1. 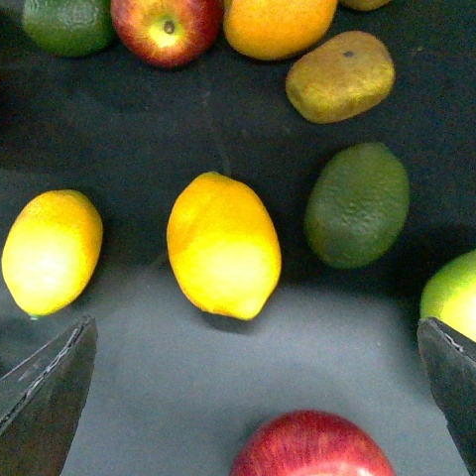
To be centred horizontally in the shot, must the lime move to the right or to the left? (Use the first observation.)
Left
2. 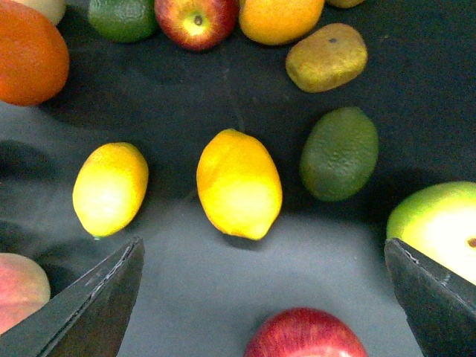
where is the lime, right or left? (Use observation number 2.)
Right
